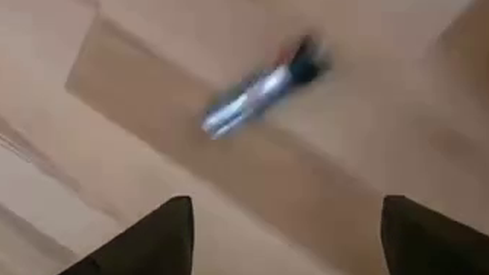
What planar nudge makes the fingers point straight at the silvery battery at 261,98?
0.7 cm to the left / 0.7 cm up
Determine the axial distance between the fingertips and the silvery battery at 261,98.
around 7.2 cm
